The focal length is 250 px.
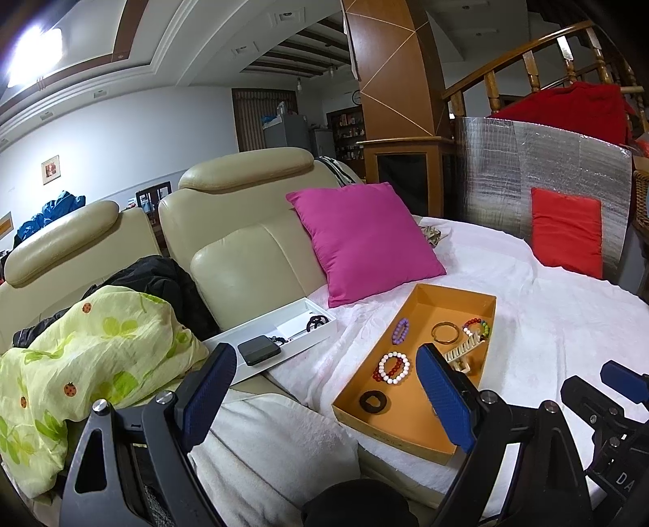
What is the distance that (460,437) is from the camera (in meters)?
0.07

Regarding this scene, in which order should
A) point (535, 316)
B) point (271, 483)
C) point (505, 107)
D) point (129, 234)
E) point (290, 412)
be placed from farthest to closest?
point (505, 107), point (129, 234), point (535, 316), point (290, 412), point (271, 483)

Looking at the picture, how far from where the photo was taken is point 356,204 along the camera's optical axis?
700 mm

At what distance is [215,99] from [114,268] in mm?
4393

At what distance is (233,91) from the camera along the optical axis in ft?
11.30

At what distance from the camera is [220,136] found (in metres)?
3.64

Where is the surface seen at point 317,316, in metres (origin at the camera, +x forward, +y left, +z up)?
(0.589, 0.016, -0.092)

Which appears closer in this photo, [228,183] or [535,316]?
[535,316]

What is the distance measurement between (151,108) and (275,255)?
420.9 centimetres

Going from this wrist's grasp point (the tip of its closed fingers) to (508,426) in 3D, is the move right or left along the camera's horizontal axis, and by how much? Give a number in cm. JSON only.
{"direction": "right", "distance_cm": 6.0}

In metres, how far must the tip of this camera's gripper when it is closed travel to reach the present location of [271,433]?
0.32

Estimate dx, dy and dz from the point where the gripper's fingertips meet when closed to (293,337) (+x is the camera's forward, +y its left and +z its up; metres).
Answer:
(0.435, 0.071, -0.103)

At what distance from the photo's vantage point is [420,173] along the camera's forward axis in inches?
41.28

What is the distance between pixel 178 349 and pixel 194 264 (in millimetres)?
333

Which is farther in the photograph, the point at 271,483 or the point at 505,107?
the point at 505,107

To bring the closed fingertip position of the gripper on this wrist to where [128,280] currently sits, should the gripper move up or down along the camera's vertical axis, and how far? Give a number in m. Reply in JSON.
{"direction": "up", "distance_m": 0.029}

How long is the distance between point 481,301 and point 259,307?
54.1 centimetres

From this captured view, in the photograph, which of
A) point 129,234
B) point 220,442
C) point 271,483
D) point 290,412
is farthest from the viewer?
point 129,234

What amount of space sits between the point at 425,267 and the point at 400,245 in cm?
11.0

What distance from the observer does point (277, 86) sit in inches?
155.73

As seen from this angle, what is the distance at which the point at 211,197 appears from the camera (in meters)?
0.69

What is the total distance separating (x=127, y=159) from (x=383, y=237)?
4117 millimetres

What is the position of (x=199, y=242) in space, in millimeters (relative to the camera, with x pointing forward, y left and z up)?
(654, 361, 103)

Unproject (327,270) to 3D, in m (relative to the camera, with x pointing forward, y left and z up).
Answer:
(0.674, -0.010, 0.021)

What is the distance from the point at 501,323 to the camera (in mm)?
467

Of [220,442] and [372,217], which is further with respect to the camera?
[372,217]

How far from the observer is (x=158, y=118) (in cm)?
273.0
